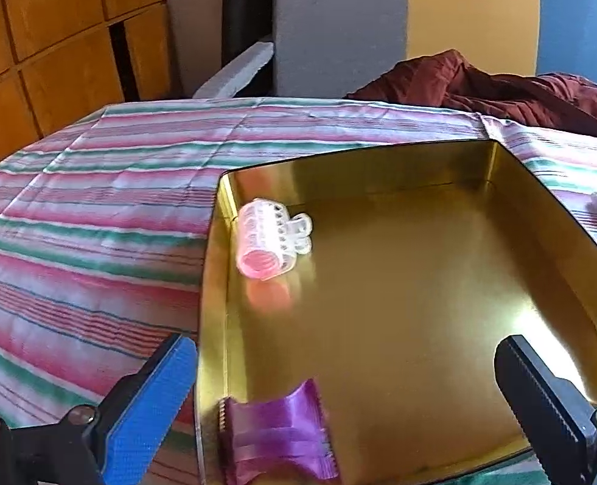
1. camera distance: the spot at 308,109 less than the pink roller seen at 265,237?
Nope
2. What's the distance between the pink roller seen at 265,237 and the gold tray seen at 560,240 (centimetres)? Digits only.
24.3
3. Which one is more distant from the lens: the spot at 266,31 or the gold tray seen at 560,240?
spot at 266,31
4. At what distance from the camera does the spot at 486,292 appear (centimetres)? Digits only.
26.2
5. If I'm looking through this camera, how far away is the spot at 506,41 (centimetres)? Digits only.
79.6
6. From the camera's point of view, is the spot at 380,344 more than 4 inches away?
Yep
